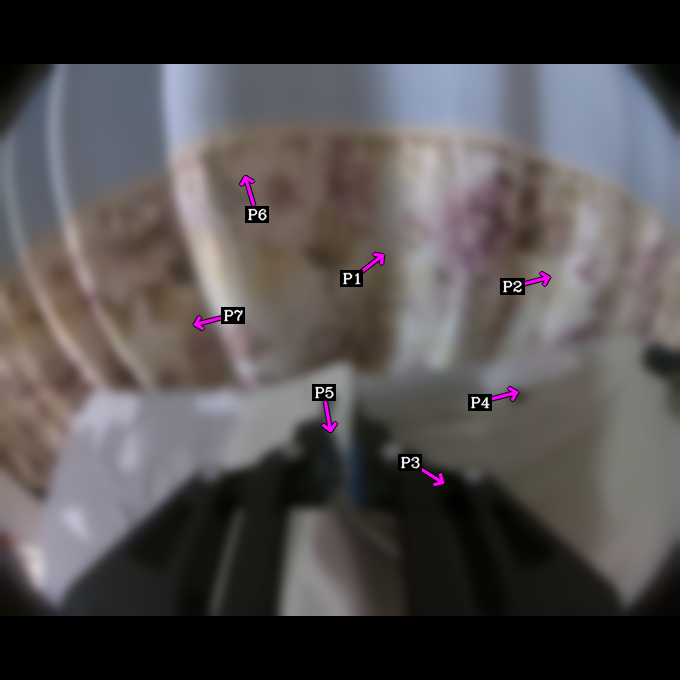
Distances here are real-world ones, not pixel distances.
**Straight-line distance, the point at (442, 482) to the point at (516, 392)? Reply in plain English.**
The actual distance between the point at (442, 482) and the point at (516, 392) is close to 23.0 cm.

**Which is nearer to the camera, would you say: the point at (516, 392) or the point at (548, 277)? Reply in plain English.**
Of the two, the point at (516, 392) and the point at (548, 277), the one nearest the camera is the point at (516, 392).

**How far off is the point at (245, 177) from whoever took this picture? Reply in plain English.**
The photo places the point at (245, 177) at a depth of 16.2 cm.

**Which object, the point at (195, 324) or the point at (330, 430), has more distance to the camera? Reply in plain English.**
Comparing the point at (330, 430) and the point at (195, 324), the more distant object is the point at (195, 324).

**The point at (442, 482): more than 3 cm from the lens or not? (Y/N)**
Y

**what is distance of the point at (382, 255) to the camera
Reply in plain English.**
The camera sees the point at (382, 255) at a depth of 31.7 cm.

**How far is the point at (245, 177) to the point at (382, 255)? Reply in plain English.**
A string stretched from the point at (245, 177) to the point at (382, 255) would measure 19.9 cm.

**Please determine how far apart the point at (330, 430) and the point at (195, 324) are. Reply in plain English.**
The straight-line distance between the point at (330, 430) and the point at (195, 324) is 33.1 cm.

